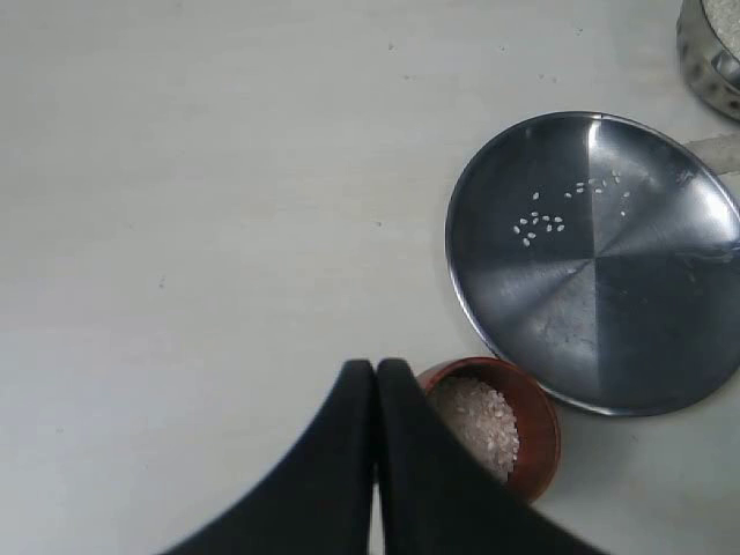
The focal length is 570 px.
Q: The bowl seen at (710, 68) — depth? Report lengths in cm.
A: 38.4
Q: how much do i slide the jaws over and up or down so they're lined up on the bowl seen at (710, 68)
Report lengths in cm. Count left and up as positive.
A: -22.7, 5.2
